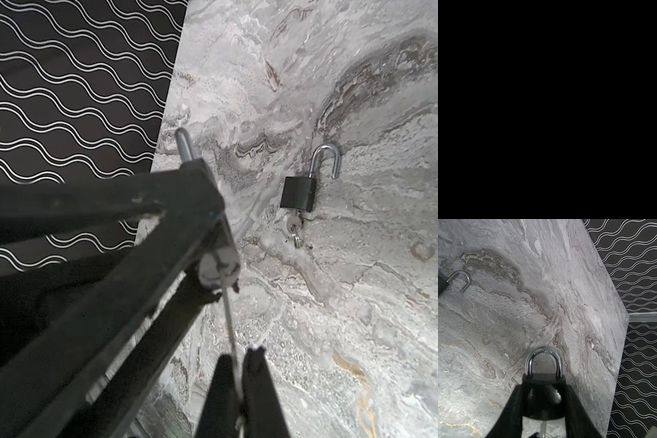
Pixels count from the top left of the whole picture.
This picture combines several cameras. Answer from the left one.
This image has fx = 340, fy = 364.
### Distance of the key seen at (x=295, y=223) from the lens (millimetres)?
295 millimetres or so.

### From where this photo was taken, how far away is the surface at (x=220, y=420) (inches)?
Depth: 2.9 inches.

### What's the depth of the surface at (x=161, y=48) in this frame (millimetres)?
Estimated at 665 millimetres.

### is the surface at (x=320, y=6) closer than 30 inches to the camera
yes

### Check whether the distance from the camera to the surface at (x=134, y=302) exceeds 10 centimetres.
no

